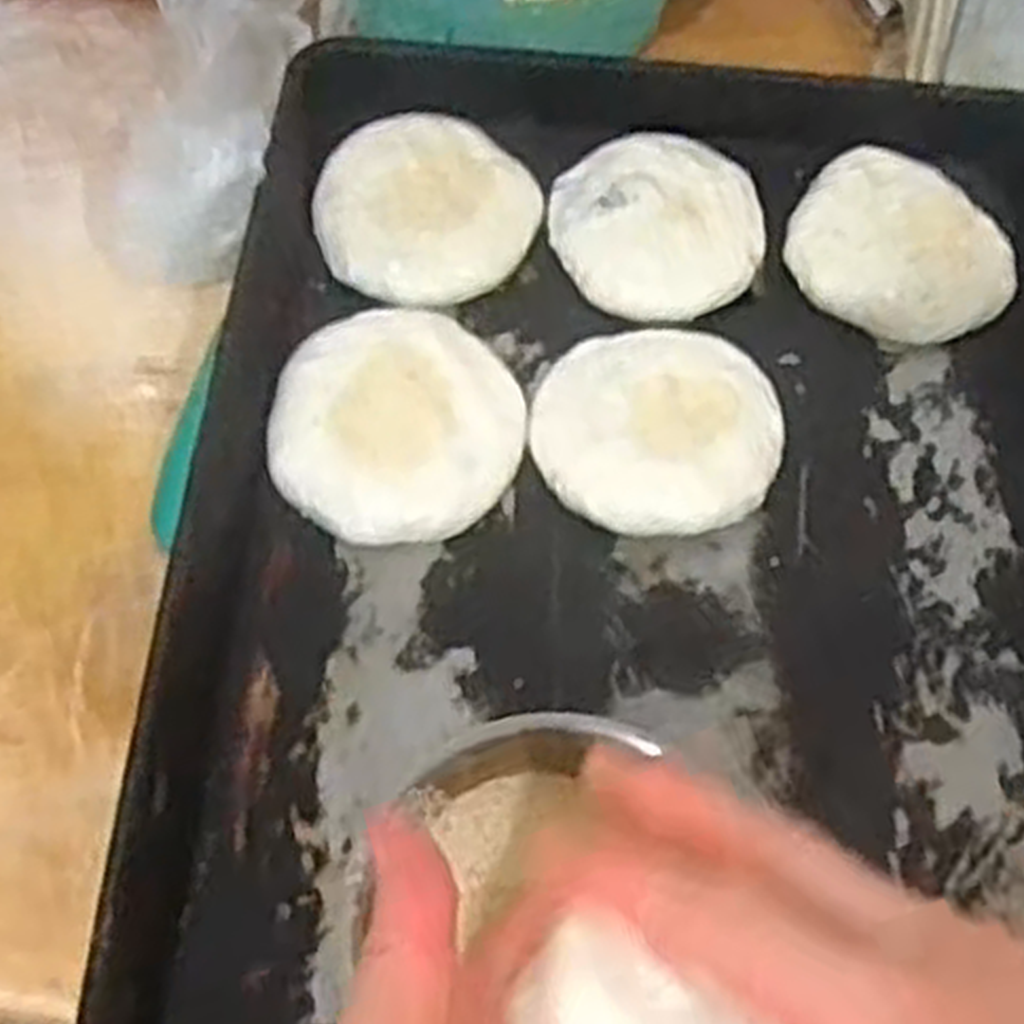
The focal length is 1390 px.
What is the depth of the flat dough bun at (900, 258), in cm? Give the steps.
Edge pixels: (801, 197), (1012, 302)
Real size ≈ 12.3 cm
Size in pixels = sqrt((1012 - 801)^2 + (302 - 197)^2) = 236 px
Depth = focal length * real size / size in pixels = 1390 * 12.3 / 236 = 72.4 cm
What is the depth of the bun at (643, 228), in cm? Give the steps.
Edge pixels: (546, 228), (766, 228)
Real size ≈ 11.4 cm
Size in pixels = 766 - 546 = 220 px
Depth = focal length * real size / size in pixels = 1390 * 11.4 / 220 = 72.0 cm
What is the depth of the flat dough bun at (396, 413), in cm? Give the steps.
Edge pixels: (267, 426), (526, 426)
Real size ≈ 11.8 cm
Size in pixels = 526 - 267 = 259 px
Depth = focal length * real size / size in pixels = 1390 * 11.8 / 259 = 63.3 cm
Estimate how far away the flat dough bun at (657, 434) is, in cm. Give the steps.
Edge pixels: (527, 439), (787, 439)
Real size ≈ 12.1 cm
Size in pixels = 787 - 527 = 260 px
Depth = focal length * real size / size in pixels = 1390 * 12.1 / 260 = 64.7 cm
